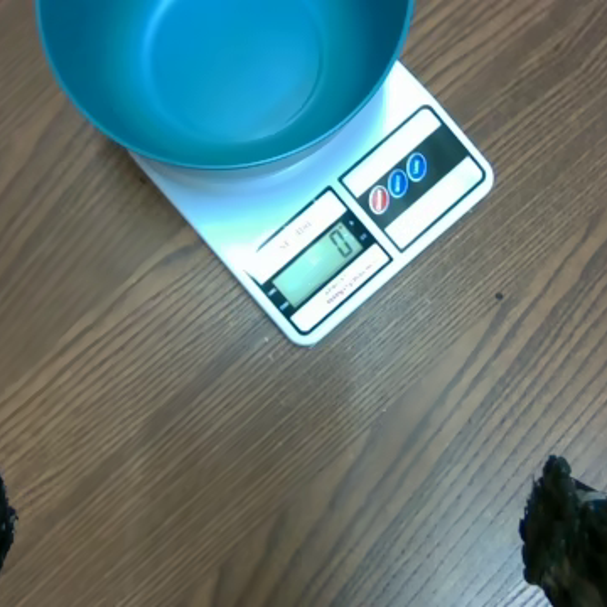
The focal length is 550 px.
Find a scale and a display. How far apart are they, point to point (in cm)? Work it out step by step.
Scale: at (314, 221), depth ≈ 31.2 cm
Display: at (333, 252), depth ≈ 31.3 cm
Gap across the image ≈ 2.0 cm
Depth gap = 31.3 - 31.2 = 0.1 cm
Straight-line distance = sqrt(gap across the image^2 + depth gap^2) = sqrt(2.0^2 + 0.1^2) = 2.0 cm
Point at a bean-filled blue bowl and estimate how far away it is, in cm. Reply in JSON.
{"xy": [216, 83], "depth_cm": 30.6}
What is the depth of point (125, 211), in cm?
33.9
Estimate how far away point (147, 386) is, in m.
0.329
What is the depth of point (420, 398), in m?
0.320
